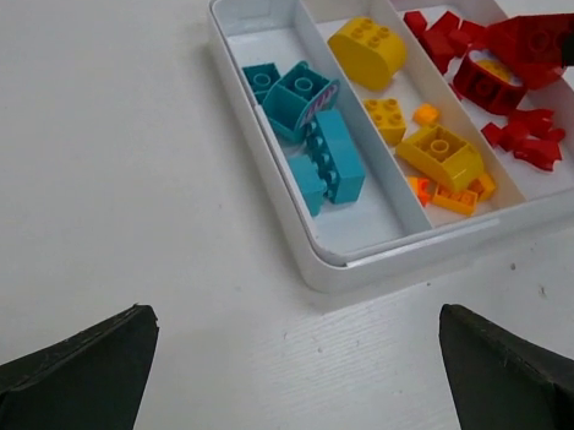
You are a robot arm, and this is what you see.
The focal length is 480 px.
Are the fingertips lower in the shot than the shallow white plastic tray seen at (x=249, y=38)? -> Yes.
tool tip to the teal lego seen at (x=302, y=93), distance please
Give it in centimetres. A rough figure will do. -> Around 24 cm, I'd say.
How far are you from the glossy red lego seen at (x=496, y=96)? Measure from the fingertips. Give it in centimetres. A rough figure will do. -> I estimate 35 cm.
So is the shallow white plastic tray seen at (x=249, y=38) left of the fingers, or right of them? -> I'd say left.
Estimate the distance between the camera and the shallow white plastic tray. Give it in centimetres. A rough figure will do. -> The depth is 43 cm.
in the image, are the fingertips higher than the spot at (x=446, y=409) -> Yes.
